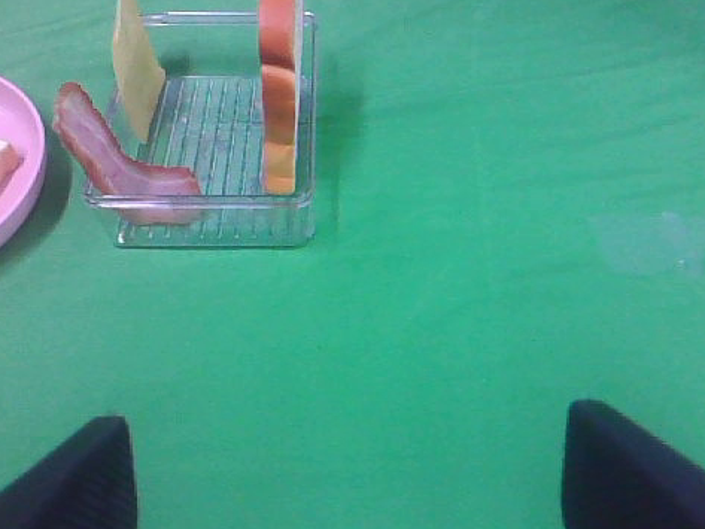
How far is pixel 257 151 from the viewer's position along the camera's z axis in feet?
1.699

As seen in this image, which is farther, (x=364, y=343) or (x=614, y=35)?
(x=614, y=35)

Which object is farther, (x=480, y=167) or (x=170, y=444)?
(x=480, y=167)

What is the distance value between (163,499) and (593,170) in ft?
1.132

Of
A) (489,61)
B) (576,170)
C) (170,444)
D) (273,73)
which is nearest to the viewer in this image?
(170,444)

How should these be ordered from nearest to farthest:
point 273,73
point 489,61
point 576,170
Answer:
point 273,73 < point 576,170 < point 489,61

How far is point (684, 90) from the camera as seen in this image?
1.859 ft

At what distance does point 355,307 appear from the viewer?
1.424 feet

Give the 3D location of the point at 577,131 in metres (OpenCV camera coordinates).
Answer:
(0.160, -0.094, 0.535)

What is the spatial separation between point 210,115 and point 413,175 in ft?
0.512

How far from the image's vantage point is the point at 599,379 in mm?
406

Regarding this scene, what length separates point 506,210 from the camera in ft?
1.594

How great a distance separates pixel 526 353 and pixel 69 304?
26.3 cm

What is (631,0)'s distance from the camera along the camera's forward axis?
64.4cm

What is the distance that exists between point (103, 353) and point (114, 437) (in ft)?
1.060

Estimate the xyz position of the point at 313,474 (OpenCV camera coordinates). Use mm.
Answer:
(-19, 104, 369)

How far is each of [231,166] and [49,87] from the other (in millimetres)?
166

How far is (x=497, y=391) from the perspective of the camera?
0.401 metres

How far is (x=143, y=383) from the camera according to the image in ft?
1.313

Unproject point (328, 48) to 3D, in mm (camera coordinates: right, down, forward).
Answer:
(-19, -172, 596)

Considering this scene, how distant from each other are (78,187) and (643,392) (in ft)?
1.210

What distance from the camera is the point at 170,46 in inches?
23.39
